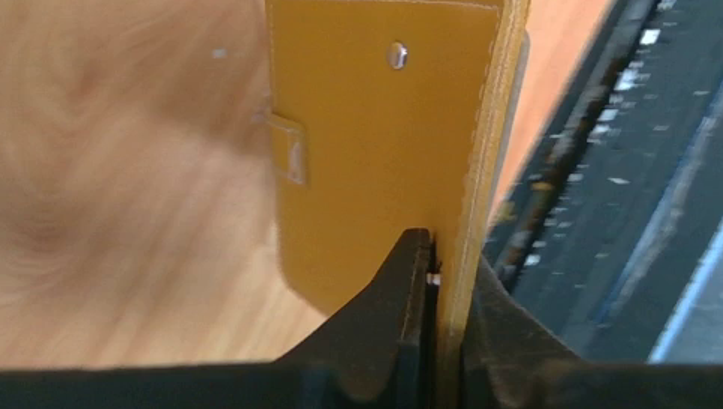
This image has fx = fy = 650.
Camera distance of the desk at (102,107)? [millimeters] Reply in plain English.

In this image, the depth of the desk at (102,107) is roughly 218 millimeters.

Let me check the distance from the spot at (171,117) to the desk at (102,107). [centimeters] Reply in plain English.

The spot at (171,117) and the desk at (102,107) sit about 2.1 centimeters from each other.

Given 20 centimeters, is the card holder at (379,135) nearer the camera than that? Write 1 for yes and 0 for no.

1

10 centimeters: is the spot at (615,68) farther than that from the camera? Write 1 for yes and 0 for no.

1

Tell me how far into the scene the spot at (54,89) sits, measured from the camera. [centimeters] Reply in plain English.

Measured from the camera, the spot at (54,89) is 21.2 centimeters away.

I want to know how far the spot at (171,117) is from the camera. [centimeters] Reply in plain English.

From the viewpoint of this photo, the spot at (171,117) is 22.7 centimeters away.

